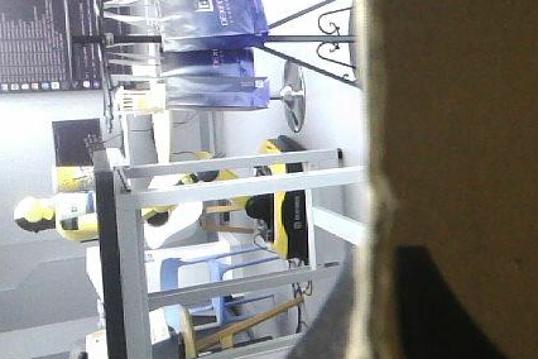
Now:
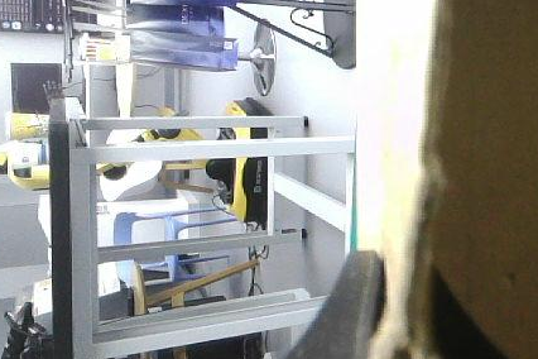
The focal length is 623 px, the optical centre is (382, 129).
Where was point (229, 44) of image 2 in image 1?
[260, 83]
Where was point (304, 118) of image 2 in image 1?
[338, 150]
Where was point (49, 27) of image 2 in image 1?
[86, 84]
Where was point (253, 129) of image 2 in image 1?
[288, 165]
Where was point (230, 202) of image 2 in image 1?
[271, 240]
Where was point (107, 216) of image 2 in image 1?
[153, 264]
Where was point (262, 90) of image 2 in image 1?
[294, 127]
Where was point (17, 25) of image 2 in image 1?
[55, 85]
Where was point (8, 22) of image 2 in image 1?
[47, 82]
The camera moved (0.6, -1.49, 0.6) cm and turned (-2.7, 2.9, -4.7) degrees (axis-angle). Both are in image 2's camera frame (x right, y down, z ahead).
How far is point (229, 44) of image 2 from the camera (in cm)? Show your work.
In image 1: (260, 83)
Lens distortion: small
Corrected for the turn = (260, 83) rotated by (2.7, -2.9, 4.7) degrees = (232, 41)
Parallax in x = 232 - 229 = 3 px, too small to triangulate
Depth by eye ≈ 246.1 cm
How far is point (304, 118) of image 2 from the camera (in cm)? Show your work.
In image 1: (338, 150)
Lens distortion: small
Corrected for the turn = (338, 150) rotated by (2.7, -2.9, 4.7) degrees = (306, 116)
Parallax in x = 306 - 304 = 2 px, too small to triangulate
Depth by eye ≈ 328.2 cm
